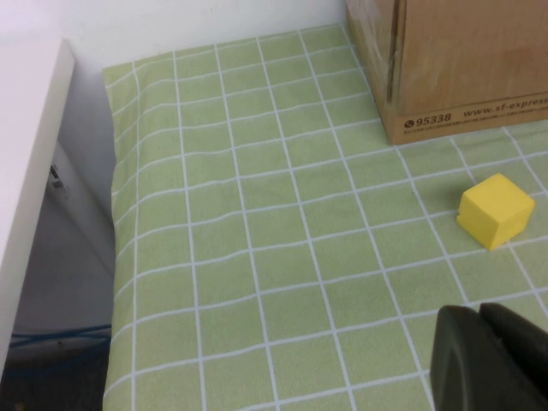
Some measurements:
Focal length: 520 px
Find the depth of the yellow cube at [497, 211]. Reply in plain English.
The yellow cube at [497, 211] lies at roughly 37.5 cm from the camera.
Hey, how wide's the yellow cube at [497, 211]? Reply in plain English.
The width of the yellow cube at [497, 211] is 5.1 cm.
